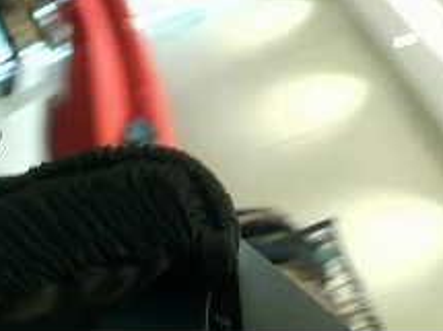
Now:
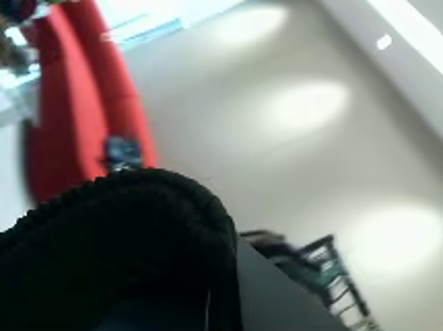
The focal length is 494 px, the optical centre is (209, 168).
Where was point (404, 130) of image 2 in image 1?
[417, 129]
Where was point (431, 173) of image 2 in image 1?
[441, 173]
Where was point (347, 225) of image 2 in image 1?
[353, 218]
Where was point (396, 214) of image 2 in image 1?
[403, 211]
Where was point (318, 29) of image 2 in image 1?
[338, 25]
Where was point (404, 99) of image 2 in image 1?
[419, 99]
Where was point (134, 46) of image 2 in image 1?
[157, 32]
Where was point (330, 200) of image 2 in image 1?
[339, 193]
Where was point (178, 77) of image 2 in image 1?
[197, 64]
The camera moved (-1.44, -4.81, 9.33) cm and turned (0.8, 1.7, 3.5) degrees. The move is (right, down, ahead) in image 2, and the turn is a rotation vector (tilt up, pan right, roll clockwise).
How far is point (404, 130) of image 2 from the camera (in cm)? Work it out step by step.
In image 1: (417, 129)
Lens distortion: small
Corrected for the turn = (417, 129) rotated by (-0.8, -1.7, -3.5) degrees = (397, 124)
Parallax in x = 397 − 404 = -7 px, too small to triangulate
Depth ≈ 366.5 cm
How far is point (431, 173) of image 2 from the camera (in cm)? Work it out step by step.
In image 1: (441, 173)
Lens distortion: small
Corrected for the turn = (441, 173) rotated by (-0.8, -1.7, -3.5) degrees = (423, 166)
Parallax in x = 423 − 431 = -8 px, too small to triangulate
Depth ≈ 346.8 cm
